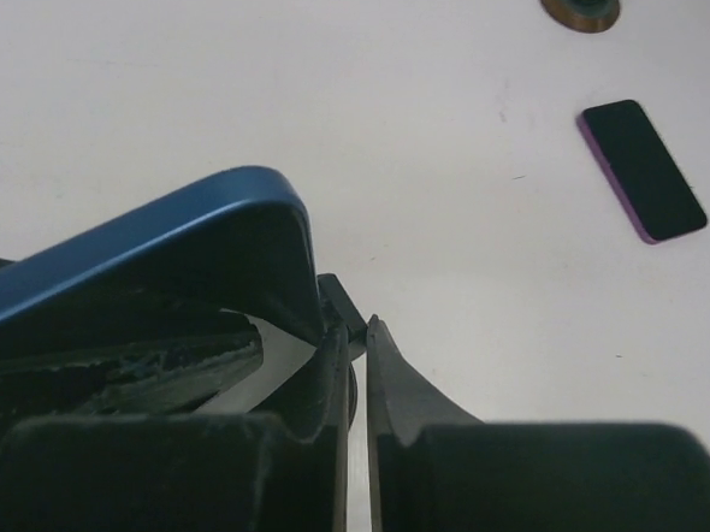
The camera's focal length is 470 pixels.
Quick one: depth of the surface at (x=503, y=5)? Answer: about 51.2 centimeters
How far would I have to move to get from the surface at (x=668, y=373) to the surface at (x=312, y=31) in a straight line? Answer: about 44.5 centimeters
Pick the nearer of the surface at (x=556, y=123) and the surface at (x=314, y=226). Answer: the surface at (x=314, y=226)
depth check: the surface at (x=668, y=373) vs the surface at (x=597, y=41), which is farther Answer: the surface at (x=597, y=41)
